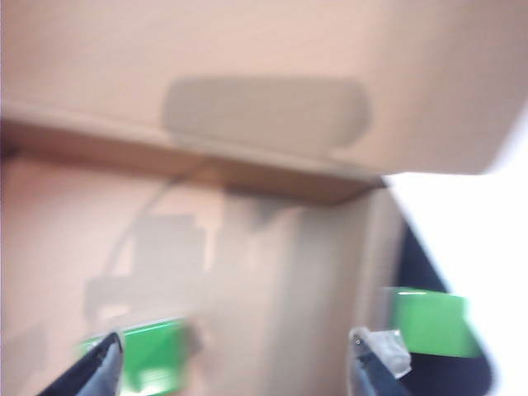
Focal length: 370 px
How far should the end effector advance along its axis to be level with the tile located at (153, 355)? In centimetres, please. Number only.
5.5
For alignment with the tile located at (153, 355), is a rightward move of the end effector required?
no
